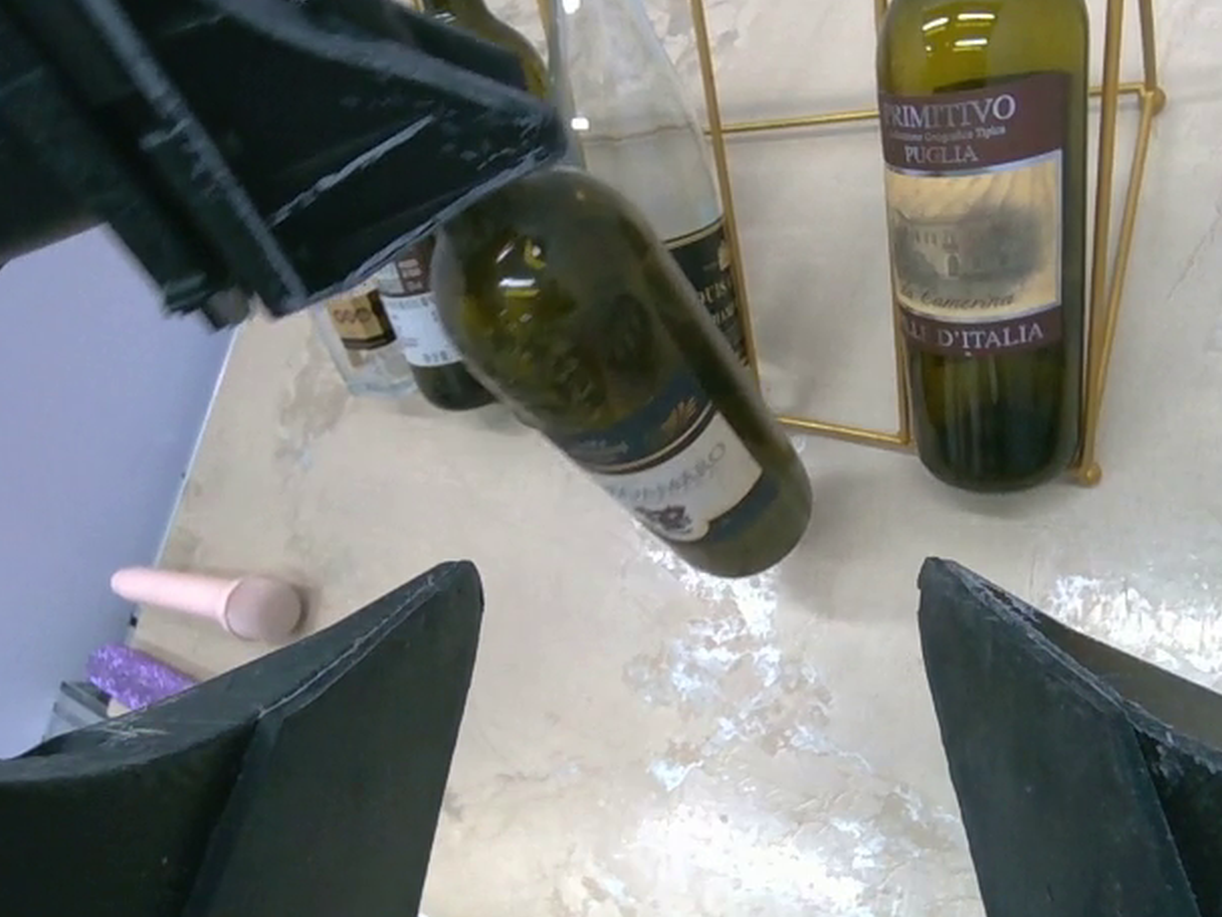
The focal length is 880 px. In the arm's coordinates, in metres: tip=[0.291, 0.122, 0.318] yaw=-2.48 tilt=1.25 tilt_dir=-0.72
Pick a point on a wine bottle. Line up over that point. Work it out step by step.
Wine bottle: pixel (983, 37)
Spot straight below the gripper: (1025, 754)
Offset right in the picture ≈ 0.052 m (as if seen from straight overhead; perspective puts the point's pixel left of the landing spot)
Offset up in the picture ≈ 0.213 m
Picture right, in the arm's axes = (cos(yaw), sin(yaw)) = (cos(-2.48), sin(-2.48)) = (-0.789, -0.614)
Picture up, in the arm's axes = (-sin(yaw), cos(yaw)) = (0.614, -0.789)
Move = offset right · picture right + offset up · picture up = 0.052 · (-0.789, -0.614) + 0.213 · (0.614, -0.789) = (0.090, -0.200) m
Goal = tip + move = (0.291, 0.122) + (0.090, -0.200) = (0.381, -0.078) m
Length of the move = √(0.090² + (-0.200)²) = 0.219 m
Lined up already (within 0.02 m)? 0.219 ≥ 0.02, so no
